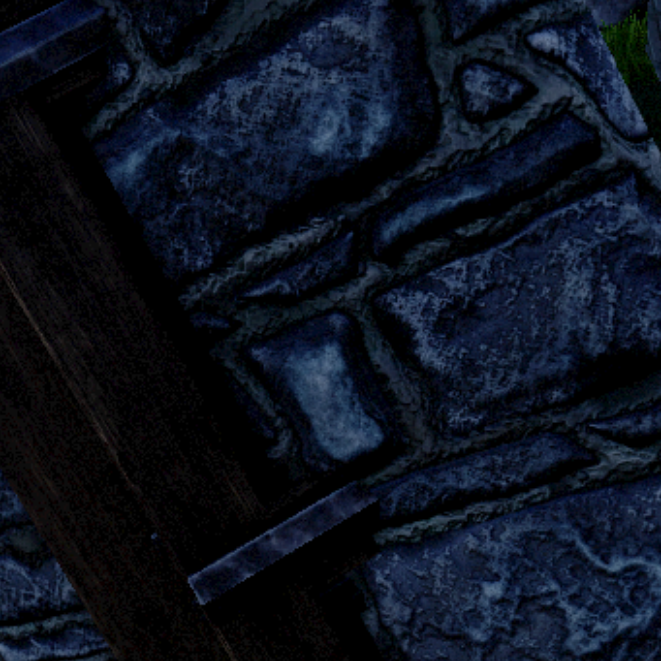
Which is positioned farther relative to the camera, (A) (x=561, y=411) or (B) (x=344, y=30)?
(A) (x=561, y=411)

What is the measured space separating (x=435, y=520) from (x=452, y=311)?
473 mm

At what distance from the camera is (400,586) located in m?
1.48

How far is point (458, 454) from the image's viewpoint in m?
1.33

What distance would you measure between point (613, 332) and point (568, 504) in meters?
0.36

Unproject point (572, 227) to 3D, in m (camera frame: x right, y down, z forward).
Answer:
(0.41, -0.18, 1.14)

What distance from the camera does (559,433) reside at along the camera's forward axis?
4.15 ft

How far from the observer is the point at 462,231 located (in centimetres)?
117

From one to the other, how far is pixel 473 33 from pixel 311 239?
1.52 feet

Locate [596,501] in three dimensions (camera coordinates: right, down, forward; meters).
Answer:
(0.50, 0.32, 1.29)

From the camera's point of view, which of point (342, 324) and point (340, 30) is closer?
point (340, 30)

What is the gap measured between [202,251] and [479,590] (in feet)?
3.10

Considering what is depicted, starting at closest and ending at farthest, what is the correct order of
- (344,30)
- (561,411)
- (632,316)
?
1. (344,30)
2. (632,316)
3. (561,411)

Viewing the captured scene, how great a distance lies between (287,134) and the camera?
118 cm

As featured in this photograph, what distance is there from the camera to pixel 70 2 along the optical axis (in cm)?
117

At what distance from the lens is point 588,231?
1.14m

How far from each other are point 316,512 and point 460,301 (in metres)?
0.56

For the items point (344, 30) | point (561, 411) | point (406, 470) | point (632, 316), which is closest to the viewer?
point (344, 30)

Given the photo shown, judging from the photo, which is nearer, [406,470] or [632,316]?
[632,316]

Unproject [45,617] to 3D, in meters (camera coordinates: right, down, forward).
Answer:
(-0.88, 0.87, 1.85)

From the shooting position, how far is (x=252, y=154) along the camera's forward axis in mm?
1214

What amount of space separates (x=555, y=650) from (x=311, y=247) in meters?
1.00

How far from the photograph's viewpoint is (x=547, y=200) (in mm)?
1127
